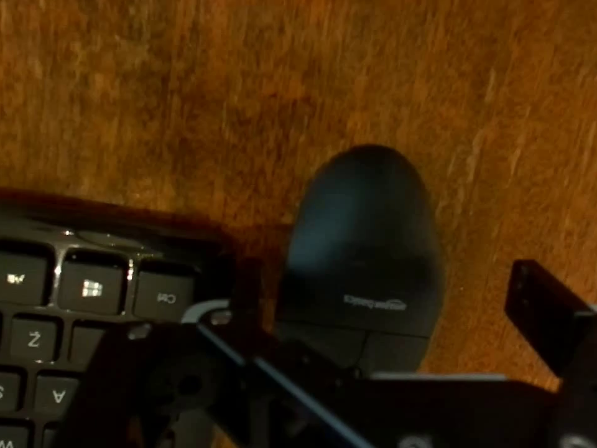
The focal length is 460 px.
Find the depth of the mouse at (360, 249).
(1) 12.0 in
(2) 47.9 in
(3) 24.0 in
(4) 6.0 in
4
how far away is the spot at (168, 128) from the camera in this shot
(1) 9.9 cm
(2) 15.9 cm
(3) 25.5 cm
2
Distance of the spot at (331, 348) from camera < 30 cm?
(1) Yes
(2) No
1
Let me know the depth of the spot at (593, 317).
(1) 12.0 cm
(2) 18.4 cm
1
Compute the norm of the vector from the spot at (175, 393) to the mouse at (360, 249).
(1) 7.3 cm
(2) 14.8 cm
1
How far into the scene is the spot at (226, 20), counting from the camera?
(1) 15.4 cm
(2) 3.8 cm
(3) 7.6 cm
1
